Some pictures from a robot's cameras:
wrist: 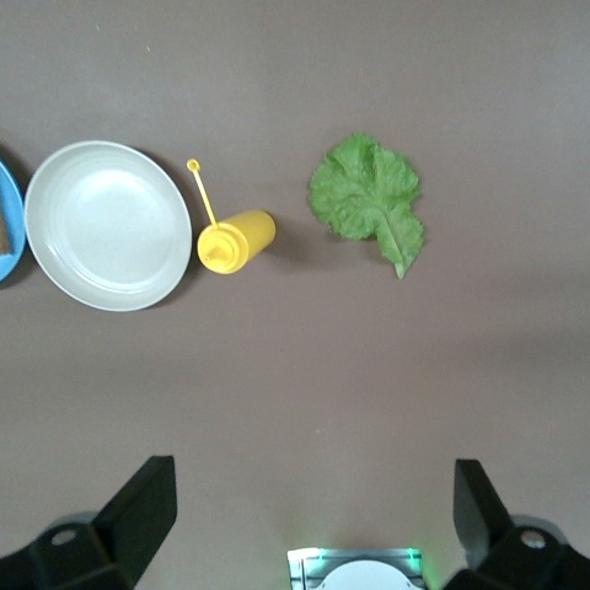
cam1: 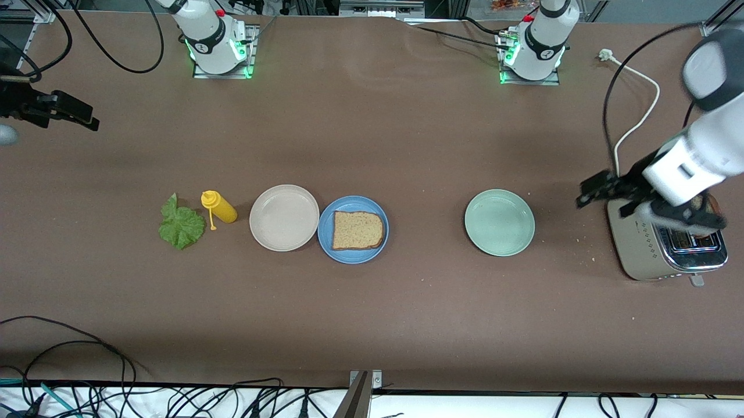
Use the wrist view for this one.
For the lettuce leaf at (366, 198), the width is 144 mm.
